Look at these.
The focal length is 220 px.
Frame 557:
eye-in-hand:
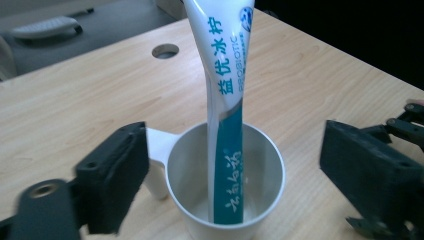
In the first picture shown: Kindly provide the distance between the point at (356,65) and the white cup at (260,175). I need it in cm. 29.9 cm.
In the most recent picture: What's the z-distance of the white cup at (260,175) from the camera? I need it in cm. 16.9 cm.
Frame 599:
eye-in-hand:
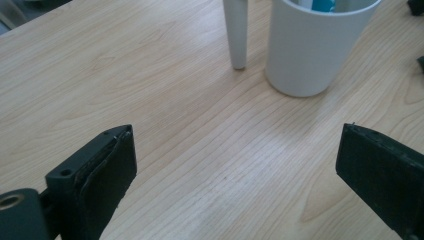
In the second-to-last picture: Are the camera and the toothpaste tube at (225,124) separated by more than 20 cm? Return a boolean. False
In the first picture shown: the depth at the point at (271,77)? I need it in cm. 33.9 cm.
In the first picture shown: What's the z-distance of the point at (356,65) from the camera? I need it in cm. 35.0 cm.
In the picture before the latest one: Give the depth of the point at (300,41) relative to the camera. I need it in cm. 40.0 cm.
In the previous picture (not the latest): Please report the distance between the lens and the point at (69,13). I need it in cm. 111.6 cm.
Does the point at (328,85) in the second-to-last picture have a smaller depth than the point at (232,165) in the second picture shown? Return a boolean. False
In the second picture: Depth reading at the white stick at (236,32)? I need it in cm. 20.5 cm.
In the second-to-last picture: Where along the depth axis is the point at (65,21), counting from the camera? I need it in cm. 151.5 cm.
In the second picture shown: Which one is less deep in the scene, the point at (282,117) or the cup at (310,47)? The cup at (310,47).
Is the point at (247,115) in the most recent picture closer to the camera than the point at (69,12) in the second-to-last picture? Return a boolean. True
